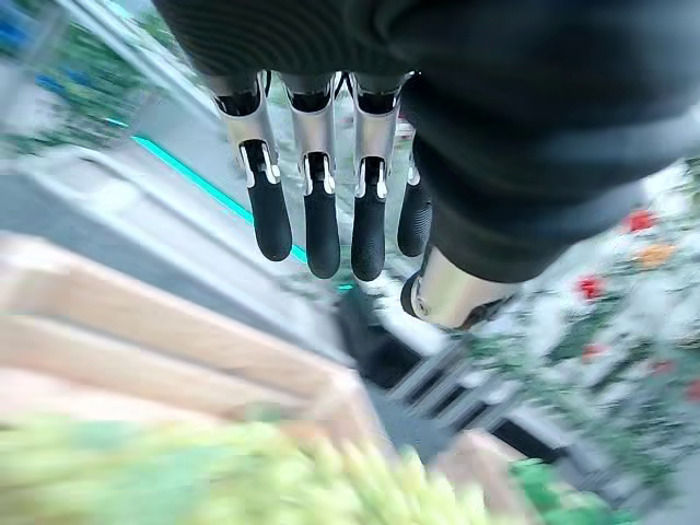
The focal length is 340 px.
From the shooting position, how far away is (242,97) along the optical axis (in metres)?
0.107

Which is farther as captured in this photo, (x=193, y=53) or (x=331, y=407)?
(x=331, y=407)

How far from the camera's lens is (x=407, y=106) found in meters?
0.067

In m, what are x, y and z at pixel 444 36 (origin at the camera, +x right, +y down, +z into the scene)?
(0.013, -0.035, 0.049)

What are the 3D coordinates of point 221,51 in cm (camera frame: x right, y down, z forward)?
(-2.8, -4.7, 7.0)

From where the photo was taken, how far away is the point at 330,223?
16.4 centimetres

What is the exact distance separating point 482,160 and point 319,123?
8.7 cm

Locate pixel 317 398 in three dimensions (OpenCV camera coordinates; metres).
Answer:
(-0.046, 0.137, 0.401)

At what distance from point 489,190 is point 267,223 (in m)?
0.106

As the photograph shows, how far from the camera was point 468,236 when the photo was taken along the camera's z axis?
0.275 feet

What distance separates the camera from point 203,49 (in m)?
0.071

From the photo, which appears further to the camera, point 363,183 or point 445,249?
point 363,183

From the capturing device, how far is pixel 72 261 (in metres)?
0.257

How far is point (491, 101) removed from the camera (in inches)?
2.10

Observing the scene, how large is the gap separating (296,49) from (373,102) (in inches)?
2.15

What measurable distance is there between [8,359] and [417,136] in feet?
1.117

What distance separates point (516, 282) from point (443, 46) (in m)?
0.074

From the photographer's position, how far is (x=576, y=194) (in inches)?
2.44

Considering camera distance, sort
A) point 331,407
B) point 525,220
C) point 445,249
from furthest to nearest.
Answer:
point 331,407
point 445,249
point 525,220

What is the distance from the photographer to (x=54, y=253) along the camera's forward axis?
249 millimetres

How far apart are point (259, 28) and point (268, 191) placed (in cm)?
8.1

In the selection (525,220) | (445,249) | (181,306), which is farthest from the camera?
(181,306)

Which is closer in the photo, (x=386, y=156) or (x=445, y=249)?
(x=445, y=249)
